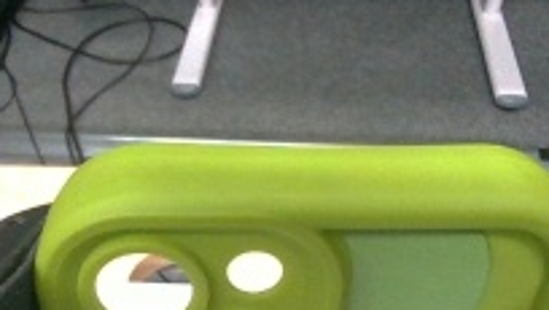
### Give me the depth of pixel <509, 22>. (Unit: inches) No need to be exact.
65 inches.

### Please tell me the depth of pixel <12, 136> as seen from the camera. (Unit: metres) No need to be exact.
1.31 metres.

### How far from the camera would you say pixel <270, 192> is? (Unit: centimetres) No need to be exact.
7 centimetres.

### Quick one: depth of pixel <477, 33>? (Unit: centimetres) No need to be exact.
160 centimetres.

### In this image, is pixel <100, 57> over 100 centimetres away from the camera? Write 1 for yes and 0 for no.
1

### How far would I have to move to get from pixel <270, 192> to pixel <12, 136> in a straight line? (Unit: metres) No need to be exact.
1.38 metres.

